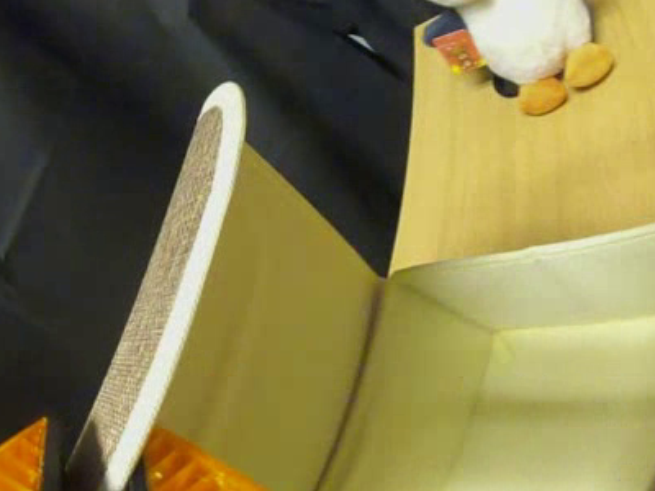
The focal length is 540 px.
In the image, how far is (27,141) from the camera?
0.649 metres

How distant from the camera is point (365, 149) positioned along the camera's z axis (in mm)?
1001

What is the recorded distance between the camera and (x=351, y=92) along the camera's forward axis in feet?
3.112

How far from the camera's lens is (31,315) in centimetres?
63.2

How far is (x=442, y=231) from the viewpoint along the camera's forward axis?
0.579 meters

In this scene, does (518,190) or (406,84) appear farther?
(406,84)

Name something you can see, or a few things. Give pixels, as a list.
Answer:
- cream storage box [537, 393]

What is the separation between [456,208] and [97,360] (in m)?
0.514

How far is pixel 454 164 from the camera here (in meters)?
0.587

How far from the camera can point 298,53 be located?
34.83 inches

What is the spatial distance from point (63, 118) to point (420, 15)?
2.128ft

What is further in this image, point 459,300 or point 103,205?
point 103,205

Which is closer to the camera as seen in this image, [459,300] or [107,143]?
[459,300]

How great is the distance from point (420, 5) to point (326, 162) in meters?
0.368

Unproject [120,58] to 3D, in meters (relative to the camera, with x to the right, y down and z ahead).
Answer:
(-0.308, -0.342, 0.753)

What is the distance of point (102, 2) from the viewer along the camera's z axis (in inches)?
28.19

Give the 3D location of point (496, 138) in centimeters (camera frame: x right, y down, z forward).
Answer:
(19.0, -11.9, 54.8)

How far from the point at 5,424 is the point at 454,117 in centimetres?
72.2
